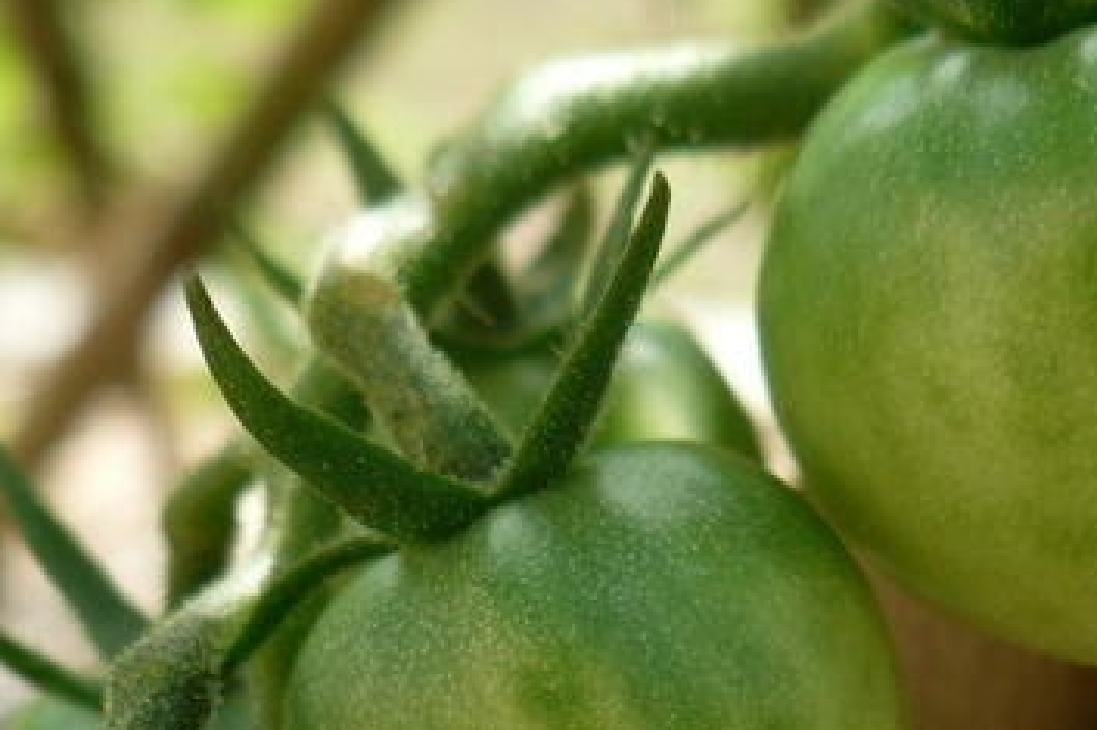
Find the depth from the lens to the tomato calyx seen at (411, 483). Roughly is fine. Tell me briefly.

It's 194 millimetres away.

